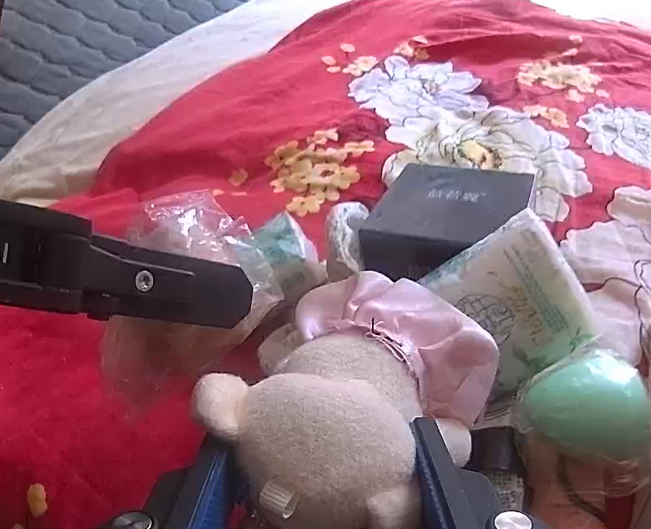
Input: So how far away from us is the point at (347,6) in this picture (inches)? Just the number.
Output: 23.6
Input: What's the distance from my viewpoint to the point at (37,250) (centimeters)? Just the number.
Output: 8.0
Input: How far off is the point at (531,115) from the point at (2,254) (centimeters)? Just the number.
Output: 40.4
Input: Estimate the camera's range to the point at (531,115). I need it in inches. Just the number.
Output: 15.0
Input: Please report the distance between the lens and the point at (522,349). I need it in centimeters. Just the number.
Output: 17.4
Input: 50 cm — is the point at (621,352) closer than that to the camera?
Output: yes
